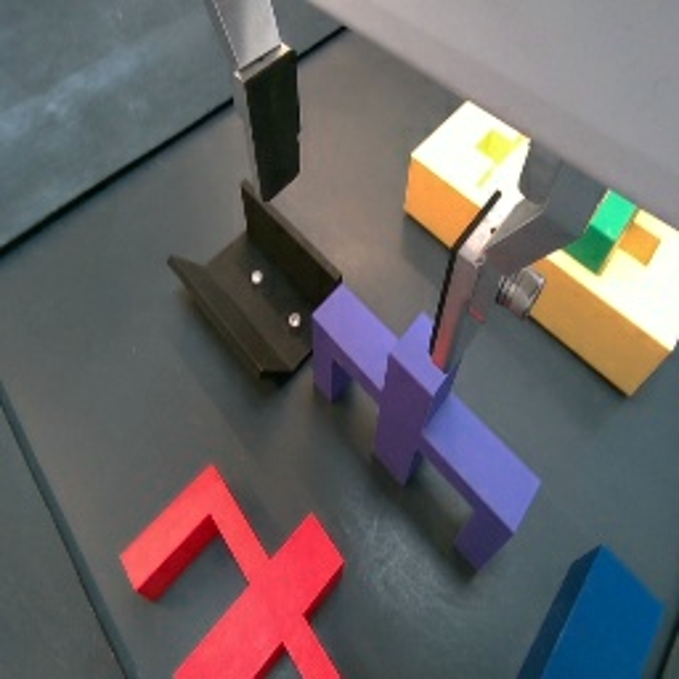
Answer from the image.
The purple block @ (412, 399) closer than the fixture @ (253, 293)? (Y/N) Y
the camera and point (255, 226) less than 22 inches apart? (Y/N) Y
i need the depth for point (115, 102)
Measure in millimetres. 436 millimetres
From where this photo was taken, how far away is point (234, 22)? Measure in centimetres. 13.3 centimetres
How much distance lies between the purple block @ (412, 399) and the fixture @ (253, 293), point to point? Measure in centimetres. 18.6 centimetres
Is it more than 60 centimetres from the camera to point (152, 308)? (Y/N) N
